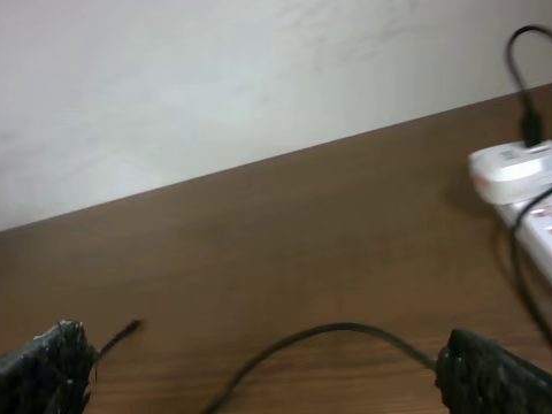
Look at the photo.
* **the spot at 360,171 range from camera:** 503 mm.
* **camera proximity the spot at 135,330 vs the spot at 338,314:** The spot at 338,314.
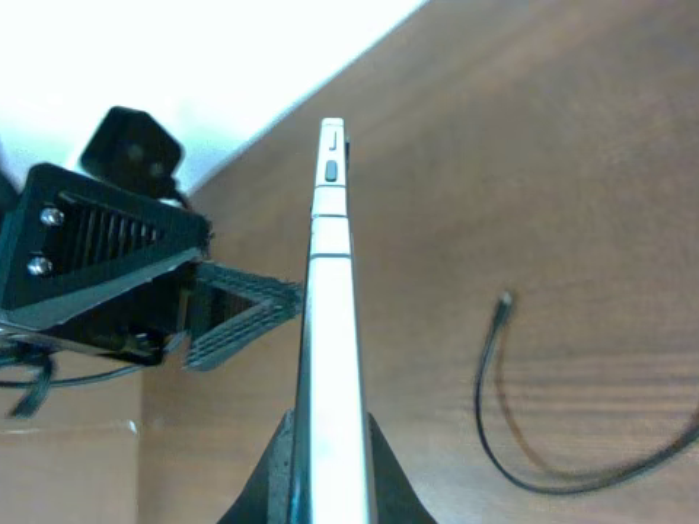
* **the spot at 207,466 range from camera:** 705 mm.
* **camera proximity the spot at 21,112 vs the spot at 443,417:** The spot at 443,417.
